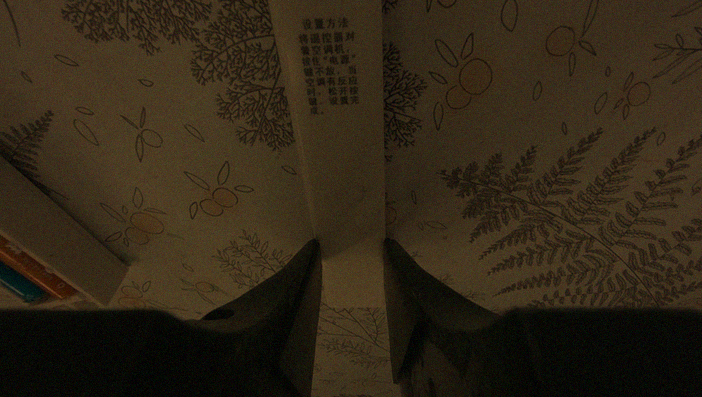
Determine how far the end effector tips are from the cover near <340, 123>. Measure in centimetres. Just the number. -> 6
